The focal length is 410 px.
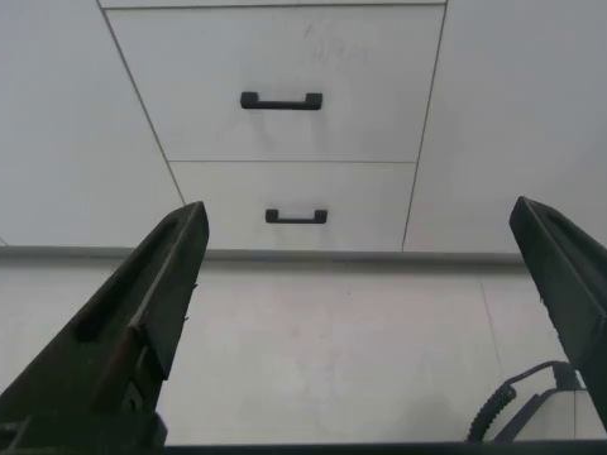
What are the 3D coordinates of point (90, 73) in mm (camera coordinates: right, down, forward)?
(-274, -199, 554)

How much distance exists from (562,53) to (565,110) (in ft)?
0.280

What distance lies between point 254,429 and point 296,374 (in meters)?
0.111

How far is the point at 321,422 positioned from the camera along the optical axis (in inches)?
27.05

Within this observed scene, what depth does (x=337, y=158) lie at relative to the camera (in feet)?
2.044

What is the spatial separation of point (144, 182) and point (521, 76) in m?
0.580

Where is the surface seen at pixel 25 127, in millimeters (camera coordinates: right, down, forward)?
(-404, -147, 631)

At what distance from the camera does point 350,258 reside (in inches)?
34.09

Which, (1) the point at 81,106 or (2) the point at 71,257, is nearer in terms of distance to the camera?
(1) the point at 81,106

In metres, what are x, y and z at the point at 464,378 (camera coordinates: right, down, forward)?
(0.287, 0.269, 0.713)

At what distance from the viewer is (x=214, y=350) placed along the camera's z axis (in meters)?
0.770

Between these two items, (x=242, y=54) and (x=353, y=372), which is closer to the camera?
(x=242, y=54)

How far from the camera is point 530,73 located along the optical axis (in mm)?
488

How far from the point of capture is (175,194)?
716 millimetres

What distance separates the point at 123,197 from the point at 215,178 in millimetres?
178

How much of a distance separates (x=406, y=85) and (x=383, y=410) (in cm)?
52.3

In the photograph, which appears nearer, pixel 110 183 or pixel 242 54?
pixel 242 54

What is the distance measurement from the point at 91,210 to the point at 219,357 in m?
0.350

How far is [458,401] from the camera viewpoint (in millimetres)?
692

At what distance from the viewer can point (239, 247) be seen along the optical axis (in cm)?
82.1

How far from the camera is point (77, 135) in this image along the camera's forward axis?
0.637 m
